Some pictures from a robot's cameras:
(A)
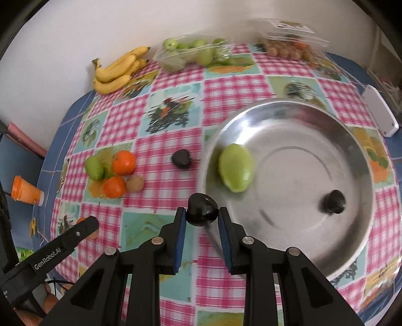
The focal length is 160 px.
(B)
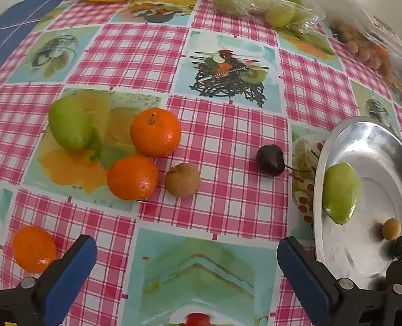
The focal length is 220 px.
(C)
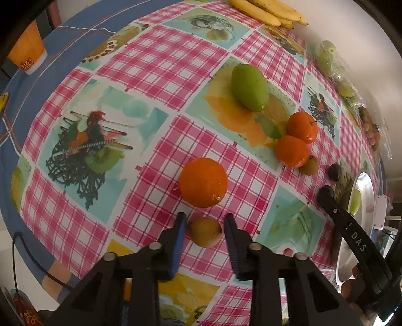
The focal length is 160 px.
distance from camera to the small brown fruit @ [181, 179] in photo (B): 152 mm.
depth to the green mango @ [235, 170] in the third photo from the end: 156 mm.
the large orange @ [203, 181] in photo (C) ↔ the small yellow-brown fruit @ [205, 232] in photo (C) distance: 38 mm.
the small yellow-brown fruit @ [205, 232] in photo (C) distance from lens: 107 mm.
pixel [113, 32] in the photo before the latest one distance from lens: 241 mm.
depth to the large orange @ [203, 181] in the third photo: 104 mm.
